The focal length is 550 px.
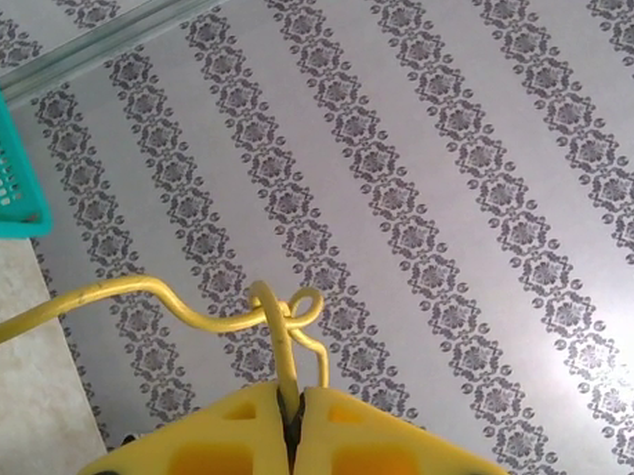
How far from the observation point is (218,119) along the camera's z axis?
79.9 centimetres

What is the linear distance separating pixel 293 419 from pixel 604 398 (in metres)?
0.759

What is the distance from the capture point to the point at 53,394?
0.615m

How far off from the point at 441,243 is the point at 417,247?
32 mm

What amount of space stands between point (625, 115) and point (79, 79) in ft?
2.629

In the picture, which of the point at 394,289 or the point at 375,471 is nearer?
the point at 375,471

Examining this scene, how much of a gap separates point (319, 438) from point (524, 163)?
29.58 inches

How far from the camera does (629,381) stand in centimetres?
71.8

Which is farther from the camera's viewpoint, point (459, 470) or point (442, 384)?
point (442, 384)

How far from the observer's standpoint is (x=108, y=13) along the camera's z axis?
2.557ft

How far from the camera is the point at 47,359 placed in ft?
2.080

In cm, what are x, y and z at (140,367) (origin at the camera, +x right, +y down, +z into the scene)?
(-25.0, 18.4, 76.1)

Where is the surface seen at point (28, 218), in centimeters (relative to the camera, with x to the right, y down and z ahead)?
(-30.3, -1.9, 55.2)

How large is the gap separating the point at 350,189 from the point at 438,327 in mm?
223

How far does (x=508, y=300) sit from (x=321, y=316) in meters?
0.251

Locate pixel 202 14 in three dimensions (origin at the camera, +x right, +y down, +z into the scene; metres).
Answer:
(-0.178, -0.346, 0.820)

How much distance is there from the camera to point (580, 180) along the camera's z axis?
2.457ft

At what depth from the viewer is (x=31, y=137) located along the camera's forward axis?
81.7 centimetres

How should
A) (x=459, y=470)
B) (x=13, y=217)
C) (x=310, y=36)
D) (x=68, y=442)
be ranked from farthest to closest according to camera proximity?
1. (x=310, y=36)
2. (x=68, y=442)
3. (x=13, y=217)
4. (x=459, y=470)

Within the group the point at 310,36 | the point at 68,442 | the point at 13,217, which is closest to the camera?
the point at 13,217

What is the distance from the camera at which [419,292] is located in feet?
2.456

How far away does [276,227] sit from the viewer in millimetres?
773

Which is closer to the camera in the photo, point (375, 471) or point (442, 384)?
point (375, 471)
